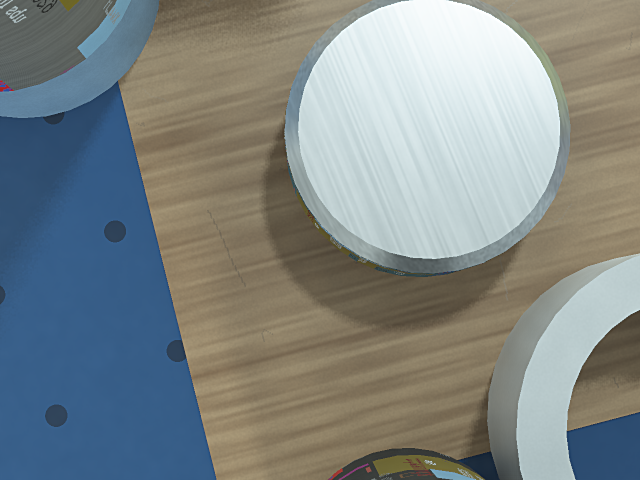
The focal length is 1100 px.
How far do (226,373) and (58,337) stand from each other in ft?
0.180

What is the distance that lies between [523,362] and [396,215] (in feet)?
0.182

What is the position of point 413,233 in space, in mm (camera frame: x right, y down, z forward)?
(27, -2, 321)

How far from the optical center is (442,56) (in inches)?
12.80

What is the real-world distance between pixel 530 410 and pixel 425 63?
10.5 cm

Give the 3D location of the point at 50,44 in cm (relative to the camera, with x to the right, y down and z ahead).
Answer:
(-7.1, -5.1, 29.1)

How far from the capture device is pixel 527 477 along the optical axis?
0.304m

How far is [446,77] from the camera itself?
0.325 meters

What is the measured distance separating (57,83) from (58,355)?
0.088m

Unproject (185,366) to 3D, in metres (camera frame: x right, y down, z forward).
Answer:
(-0.043, 0.040, 0.353)

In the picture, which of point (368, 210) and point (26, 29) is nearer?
point (26, 29)

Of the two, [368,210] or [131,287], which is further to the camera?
[131,287]

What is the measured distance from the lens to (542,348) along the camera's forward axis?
30.6cm

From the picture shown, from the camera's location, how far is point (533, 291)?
0.356 m

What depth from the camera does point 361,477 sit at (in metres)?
0.306

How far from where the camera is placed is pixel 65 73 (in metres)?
0.319

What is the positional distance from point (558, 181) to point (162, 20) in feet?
0.452

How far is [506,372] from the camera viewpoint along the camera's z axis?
1.090 feet

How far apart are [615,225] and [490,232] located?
0.059 meters

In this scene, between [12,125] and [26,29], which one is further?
[12,125]

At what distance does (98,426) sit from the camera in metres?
0.351

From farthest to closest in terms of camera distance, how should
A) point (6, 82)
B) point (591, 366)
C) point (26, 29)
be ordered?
point (591, 366) → point (6, 82) → point (26, 29)

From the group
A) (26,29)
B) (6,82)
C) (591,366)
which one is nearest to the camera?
(26,29)
